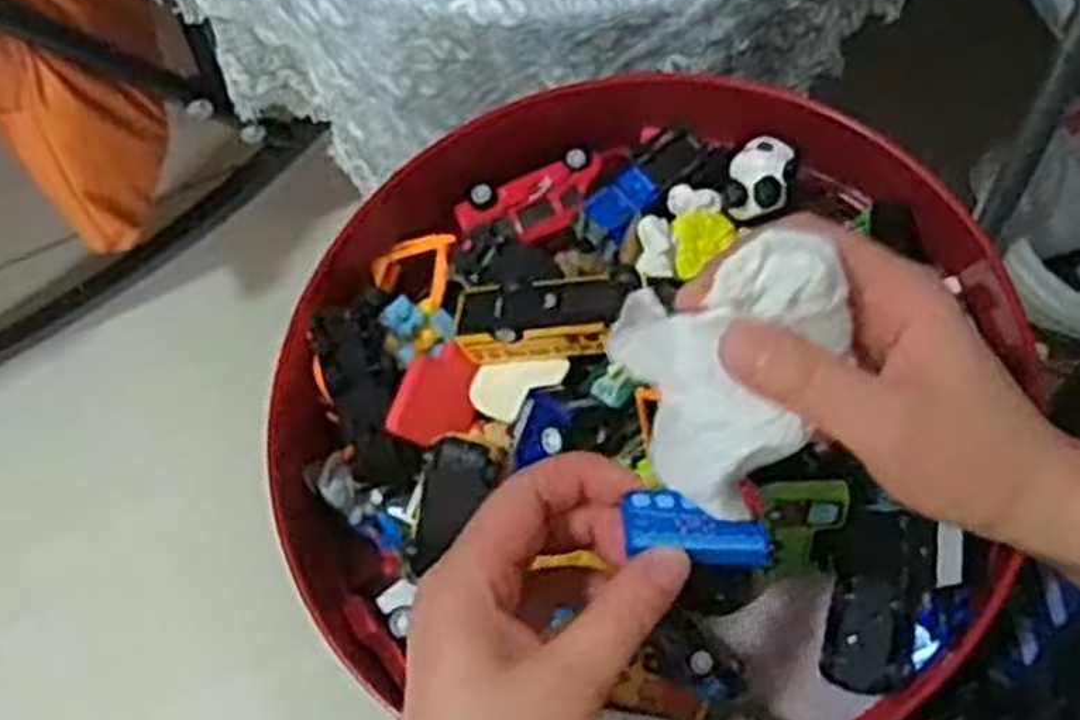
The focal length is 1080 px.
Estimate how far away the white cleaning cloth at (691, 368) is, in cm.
34.7
